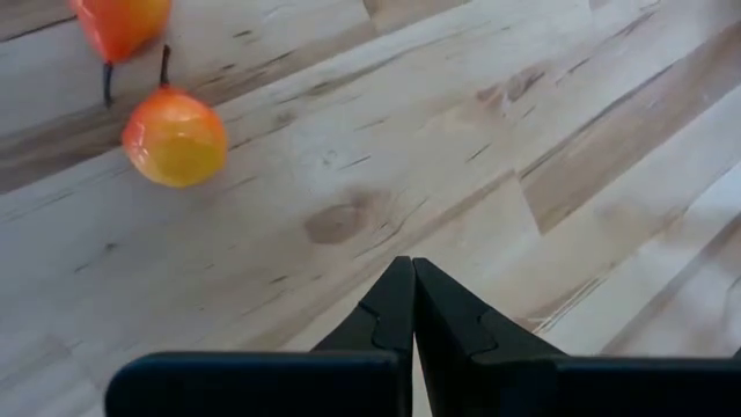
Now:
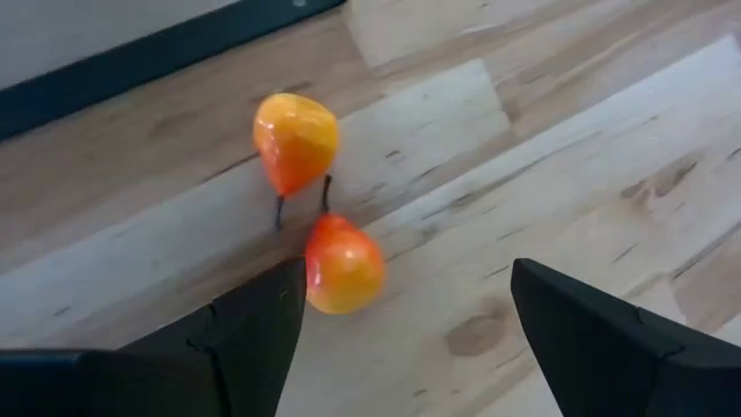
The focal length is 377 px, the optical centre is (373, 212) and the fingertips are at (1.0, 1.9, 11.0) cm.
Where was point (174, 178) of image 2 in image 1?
out of view
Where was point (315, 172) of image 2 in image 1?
[143, 34]
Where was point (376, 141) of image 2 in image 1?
[224, 19]
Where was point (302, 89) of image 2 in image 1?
out of view
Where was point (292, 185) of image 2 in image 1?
[117, 50]
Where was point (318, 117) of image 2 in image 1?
out of view
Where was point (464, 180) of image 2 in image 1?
[322, 67]
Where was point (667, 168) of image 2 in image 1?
[519, 75]
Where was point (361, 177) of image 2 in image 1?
[207, 56]
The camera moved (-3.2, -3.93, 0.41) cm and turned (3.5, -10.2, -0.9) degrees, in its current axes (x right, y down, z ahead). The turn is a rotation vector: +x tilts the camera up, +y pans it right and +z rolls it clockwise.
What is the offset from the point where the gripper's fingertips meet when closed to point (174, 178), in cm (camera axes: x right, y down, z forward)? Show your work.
In image 1: out of view, so can't triangulate
Estimated depth ≈ 14.2 cm
Right of the camera = (x - centre x) × depth / focal length = (174 - 373) × 14.2 / 377 = -7.5 cm
Down from the camera = (y - centre y) × depth / focal length = (178 - 212) × 14.2 / 377 = -1.3 cm
From the fingertips = (right, down, depth) - fingertips = (-7.5, -1.3, 14.2) - (1.0, 1.9, 11.0) = (-8.5, -3.2, 3.2) cm
Between the fingers? no
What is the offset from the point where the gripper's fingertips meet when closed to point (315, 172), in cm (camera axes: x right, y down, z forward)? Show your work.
In image 1: (143, 34)
Lens distortion: small
Without the rotation = (143, 34) rotated by (-3.5, 10.2, 0.9) degrees = (233, 72)
Parallax in y = 72 - 172 = -100 px
Pixels from centre = 72 - 212 = -140 px
Depth = (focal length × move down - pixels from centre × move ahead) / parallax = (377 × (-3.93) - (-140) × 0.41) / (-100) = (-1481.61 - (-57.4)) / (-100) = -1424.21 / (-100) = 14.2 cm
Right of the camera = (x - centre x) × depth / focal length = (315 - 373) × 14.2 / 377 = -2.2 cm
Down from the camera = (y - centre y) × depth / focal length = (172 - 212) × 14.2 / 377 = -1.5 cm
From the fingertips = (right, down, depth) - fingertips = (-2.2, -1.5, 14.2) - (1.0, 1.9, 11.0) = (-3.2, -3.4, 3.2) cm
Between the fingers? no
